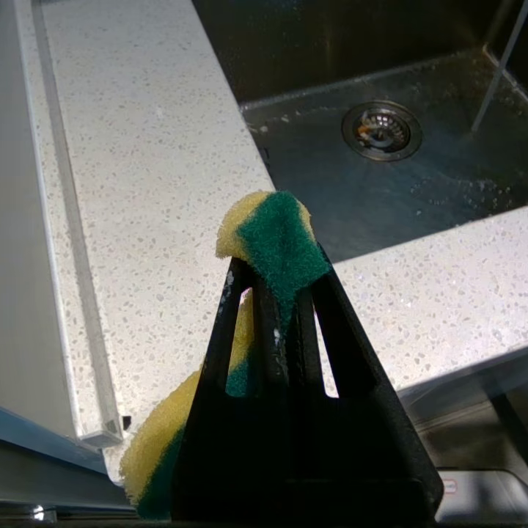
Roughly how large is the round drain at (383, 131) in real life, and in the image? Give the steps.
True span ≈ 11.4 cm
Edges: (342, 131), (420, 131)
Span in pixels = 420 − 342 = 78 px
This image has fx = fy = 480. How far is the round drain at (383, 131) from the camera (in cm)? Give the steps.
Distance = focal length × true span ÷ span in pixels = 480 × 11.4 ÷ 78 = 70.2 cm
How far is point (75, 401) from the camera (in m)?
0.277
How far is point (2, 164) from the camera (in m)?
0.280
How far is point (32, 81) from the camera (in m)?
0.390
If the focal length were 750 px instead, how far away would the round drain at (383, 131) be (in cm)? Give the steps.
Distance = focal length × true span ÷ span in pixels = 750 × 11.4 ÷ 78 = 109.6 cm
